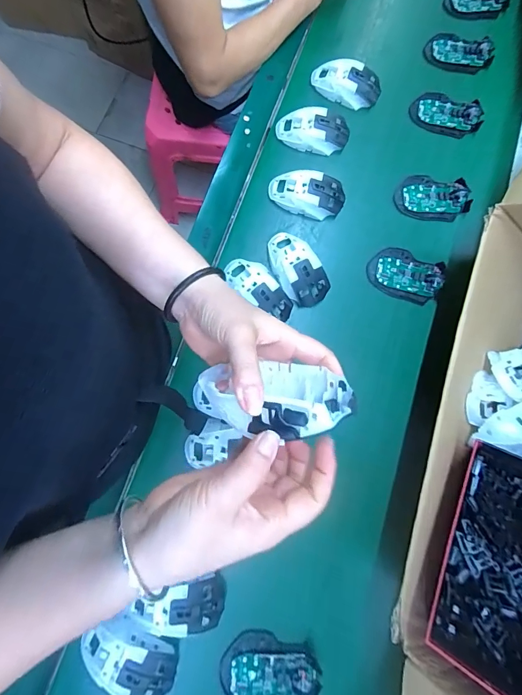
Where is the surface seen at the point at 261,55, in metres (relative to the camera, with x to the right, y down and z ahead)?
(0.000, -0.502, 0.546)

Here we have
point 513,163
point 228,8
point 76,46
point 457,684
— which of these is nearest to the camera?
point 457,684

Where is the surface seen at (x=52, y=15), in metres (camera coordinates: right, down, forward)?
(-0.770, -1.226, 1.117)

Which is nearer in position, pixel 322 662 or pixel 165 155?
pixel 322 662

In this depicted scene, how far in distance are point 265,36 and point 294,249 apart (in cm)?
37.2

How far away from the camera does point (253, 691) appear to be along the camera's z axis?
55.3 cm

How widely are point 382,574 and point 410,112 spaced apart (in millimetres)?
688

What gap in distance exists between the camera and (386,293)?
0.575 m

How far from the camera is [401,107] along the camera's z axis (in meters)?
0.578

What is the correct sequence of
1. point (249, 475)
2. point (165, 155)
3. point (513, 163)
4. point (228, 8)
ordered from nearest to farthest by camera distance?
point (249, 475)
point (228, 8)
point (513, 163)
point (165, 155)

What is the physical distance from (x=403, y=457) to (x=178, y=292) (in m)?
0.450

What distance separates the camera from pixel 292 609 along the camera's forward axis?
1.875 ft

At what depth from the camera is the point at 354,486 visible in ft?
1.964

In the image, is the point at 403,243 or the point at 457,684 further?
the point at 403,243

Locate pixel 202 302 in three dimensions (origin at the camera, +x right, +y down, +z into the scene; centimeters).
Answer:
(-4.6, -4.1, 29.0)

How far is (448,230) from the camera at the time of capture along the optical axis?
57.4 cm

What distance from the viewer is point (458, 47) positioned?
57.4 cm

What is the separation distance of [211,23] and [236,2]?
0.462 ft

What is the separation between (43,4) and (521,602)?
1.908 meters

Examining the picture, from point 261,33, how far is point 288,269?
1.326 ft

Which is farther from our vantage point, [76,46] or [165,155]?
[76,46]

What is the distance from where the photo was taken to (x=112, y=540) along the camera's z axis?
0.281 metres

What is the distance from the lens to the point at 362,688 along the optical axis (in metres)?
0.560
